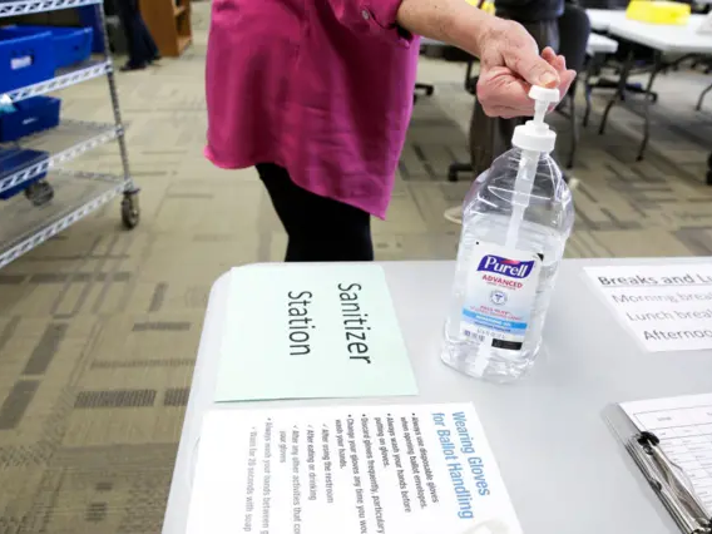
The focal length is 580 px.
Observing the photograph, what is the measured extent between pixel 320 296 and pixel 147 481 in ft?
2.87

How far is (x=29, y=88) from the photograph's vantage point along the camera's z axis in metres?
1.89

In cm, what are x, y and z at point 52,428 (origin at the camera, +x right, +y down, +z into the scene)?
(-77, 41, 148)

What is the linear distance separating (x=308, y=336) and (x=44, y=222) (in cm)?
197

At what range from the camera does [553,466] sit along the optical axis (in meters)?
0.52

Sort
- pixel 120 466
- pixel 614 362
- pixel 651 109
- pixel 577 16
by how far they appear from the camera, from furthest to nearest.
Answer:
pixel 651 109, pixel 577 16, pixel 120 466, pixel 614 362

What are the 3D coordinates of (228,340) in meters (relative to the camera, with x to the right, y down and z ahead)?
(-0.14, 0.08, 0.67)

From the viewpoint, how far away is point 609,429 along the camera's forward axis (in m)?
0.57

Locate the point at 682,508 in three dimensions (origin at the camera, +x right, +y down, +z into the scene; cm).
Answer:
(27, 20, 48)

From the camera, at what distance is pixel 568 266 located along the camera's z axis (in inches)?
34.0

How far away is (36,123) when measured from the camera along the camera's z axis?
2304 millimetres

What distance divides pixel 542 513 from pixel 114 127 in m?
2.31

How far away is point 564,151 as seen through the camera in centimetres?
345

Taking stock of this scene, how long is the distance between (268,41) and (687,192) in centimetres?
282

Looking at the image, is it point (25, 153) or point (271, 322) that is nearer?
point (271, 322)

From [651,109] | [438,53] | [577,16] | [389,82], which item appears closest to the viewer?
[389,82]

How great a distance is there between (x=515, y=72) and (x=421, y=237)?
72.6 inches

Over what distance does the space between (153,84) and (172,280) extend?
2723 mm

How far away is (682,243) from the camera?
97.5 inches

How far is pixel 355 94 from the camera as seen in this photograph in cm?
91

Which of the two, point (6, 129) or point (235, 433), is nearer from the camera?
point (235, 433)

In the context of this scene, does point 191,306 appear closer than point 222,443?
No

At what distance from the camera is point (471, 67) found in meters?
3.82
